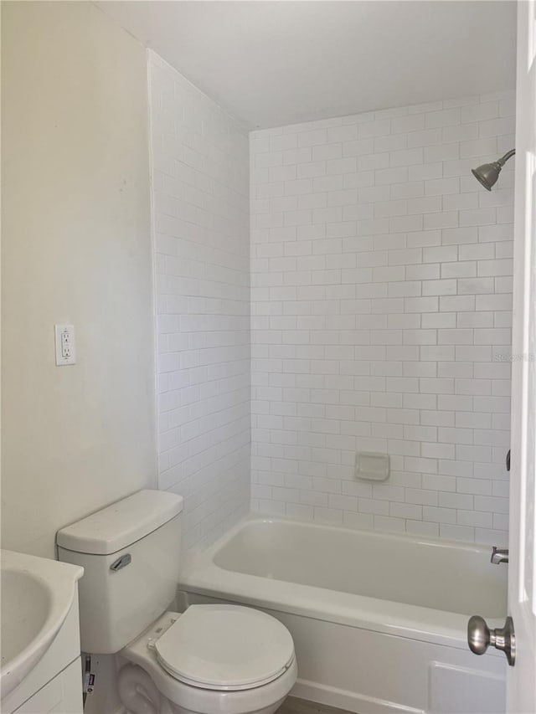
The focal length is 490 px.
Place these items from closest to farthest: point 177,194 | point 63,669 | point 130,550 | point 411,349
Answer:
point 63,669 → point 130,550 → point 177,194 → point 411,349

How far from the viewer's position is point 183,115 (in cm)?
208

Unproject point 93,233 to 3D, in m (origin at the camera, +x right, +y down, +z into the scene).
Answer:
(-0.57, -0.40, 1.60)

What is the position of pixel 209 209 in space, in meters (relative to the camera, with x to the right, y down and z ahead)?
(-0.27, -0.69, 2.31)

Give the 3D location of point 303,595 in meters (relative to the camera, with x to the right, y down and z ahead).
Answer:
(0.14, 0.92, 1.90)

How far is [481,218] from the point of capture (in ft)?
7.47

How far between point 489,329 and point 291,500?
1.36 m

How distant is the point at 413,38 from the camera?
178cm

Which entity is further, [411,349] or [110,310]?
[411,349]

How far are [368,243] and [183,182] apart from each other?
0.97 metres

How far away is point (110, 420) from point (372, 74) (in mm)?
1753

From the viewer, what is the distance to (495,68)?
6.57ft

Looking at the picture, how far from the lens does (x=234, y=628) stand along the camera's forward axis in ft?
5.41

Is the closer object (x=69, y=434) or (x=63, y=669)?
(x=63, y=669)

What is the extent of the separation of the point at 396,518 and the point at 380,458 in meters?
0.32

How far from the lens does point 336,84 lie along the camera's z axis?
214 centimetres

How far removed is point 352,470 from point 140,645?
135cm

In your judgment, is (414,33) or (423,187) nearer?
(414,33)

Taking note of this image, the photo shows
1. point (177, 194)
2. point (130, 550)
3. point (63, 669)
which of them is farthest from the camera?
point (177, 194)

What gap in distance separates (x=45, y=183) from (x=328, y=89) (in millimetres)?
1383

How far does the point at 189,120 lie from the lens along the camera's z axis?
213 cm

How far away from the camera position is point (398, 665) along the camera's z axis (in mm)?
1749

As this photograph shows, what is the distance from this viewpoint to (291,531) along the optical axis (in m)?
2.64
